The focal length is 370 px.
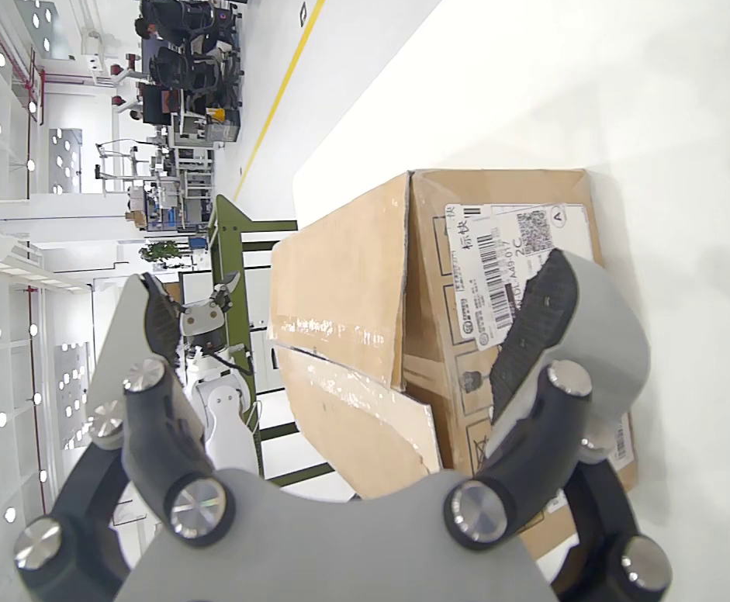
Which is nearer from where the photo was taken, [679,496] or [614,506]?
[614,506]

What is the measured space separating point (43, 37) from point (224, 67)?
151.12 inches

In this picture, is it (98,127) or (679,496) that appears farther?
(98,127)

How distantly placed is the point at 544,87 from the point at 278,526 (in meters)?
0.341

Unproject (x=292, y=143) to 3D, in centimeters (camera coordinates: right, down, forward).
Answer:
(-57.8, -119.5, 269.7)

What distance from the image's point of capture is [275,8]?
9.102ft

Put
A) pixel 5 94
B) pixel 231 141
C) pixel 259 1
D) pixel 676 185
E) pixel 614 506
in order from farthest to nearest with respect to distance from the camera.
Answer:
pixel 5 94 → pixel 231 141 → pixel 259 1 → pixel 676 185 → pixel 614 506

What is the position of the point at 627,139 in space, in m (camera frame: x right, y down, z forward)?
(0.178, -0.108, 0.236)

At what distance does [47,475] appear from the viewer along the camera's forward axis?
5604mm

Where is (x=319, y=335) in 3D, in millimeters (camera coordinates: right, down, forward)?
(-44, 31, 330)

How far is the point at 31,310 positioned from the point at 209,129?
15.080 feet

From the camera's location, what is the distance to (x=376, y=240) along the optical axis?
0.231 metres

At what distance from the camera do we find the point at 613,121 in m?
0.242

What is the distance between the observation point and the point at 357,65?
1797 millimetres

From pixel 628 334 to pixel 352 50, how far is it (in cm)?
220.7

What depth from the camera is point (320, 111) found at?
2244 mm

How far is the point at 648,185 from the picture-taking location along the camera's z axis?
0.765 ft

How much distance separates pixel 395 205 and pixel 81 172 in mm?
7220

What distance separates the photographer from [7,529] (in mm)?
4877

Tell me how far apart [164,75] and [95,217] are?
2.445 metres

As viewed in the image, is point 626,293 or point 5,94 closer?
point 626,293

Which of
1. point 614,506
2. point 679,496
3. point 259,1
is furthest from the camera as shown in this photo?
point 259,1

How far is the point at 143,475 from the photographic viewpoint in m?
0.064
